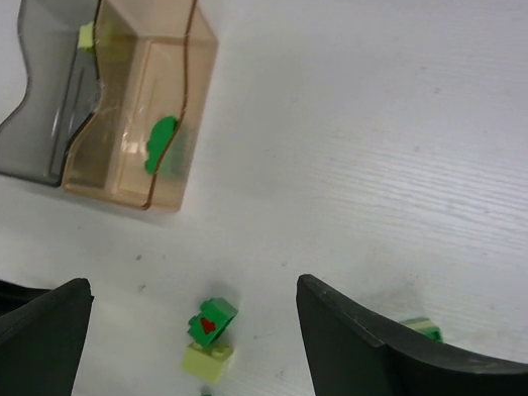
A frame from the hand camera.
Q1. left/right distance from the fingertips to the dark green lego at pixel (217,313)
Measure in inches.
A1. right 0.5 inches

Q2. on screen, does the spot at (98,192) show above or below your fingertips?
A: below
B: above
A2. B

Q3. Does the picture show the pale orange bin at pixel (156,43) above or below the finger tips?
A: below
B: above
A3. B

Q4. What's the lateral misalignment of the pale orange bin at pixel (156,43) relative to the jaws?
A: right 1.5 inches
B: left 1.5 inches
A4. B

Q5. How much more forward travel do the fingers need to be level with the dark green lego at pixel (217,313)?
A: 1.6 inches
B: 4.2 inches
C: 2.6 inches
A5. C

